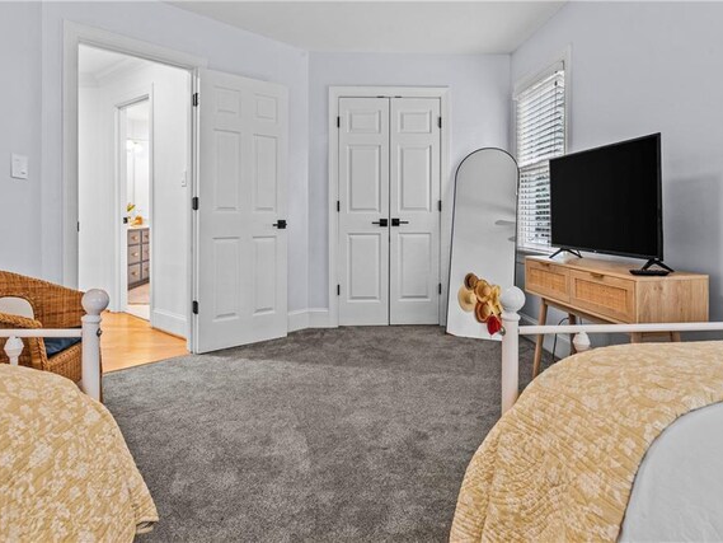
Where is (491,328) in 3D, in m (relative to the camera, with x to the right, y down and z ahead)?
(0.36, 0.16, 1.46)

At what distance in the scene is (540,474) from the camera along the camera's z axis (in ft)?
3.41

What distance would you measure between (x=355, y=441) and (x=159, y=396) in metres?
1.28

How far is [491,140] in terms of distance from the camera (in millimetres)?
4923

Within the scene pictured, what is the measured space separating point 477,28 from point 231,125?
2108 millimetres

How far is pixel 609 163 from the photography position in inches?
106

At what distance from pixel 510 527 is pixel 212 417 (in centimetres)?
185

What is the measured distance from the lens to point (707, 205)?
8.06 feet

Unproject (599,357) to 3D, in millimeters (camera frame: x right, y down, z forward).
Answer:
(496, 180, 1103)

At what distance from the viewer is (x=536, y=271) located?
3.26 meters

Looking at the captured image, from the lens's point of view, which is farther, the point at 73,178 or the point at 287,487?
the point at 73,178

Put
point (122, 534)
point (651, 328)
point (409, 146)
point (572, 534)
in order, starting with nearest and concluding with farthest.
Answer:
point (572, 534) → point (122, 534) → point (651, 328) → point (409, 146)

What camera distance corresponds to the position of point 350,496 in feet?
6.10

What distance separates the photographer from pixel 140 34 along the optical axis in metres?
3.57

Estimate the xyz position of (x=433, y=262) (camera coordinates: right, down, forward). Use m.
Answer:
(0.69, -0.09, 5.02)

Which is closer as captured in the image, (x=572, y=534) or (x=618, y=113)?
(x=572, y=534)

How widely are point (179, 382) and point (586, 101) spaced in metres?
3.22

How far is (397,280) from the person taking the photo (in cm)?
501

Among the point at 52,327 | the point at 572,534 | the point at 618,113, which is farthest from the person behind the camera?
the point at 618,113

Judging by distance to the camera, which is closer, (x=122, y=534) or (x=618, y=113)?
(x=122, y=534)

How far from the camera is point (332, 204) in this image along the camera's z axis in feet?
16.1

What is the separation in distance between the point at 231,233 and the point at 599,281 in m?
2.70

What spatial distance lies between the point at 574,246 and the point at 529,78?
1.99 meters
